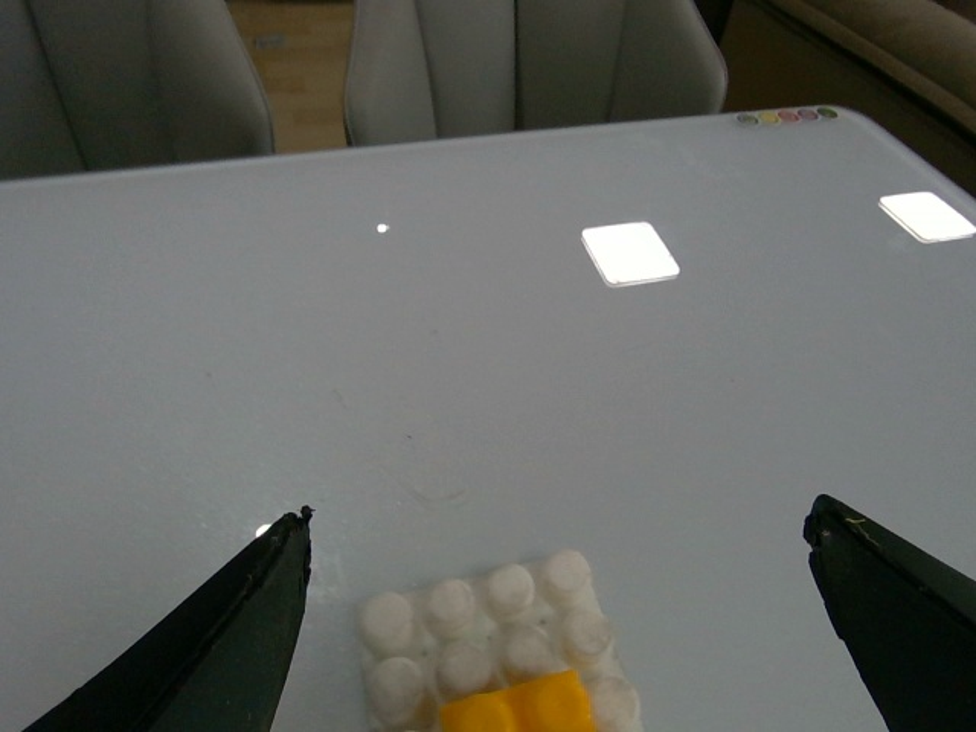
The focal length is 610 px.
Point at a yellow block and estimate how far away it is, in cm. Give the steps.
Location: (517, 709)
Edge pixels: (453, 700), (589, 700)
Span in the image = 589 - 453 = 136 px
Real span ≈ 5.7 cm
Depth = focal length * real span / span in the image = 610 * 5.7 / 136 = 25.6 cm
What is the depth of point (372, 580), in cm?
34.1
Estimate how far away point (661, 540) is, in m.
0.365
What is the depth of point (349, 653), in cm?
31.5
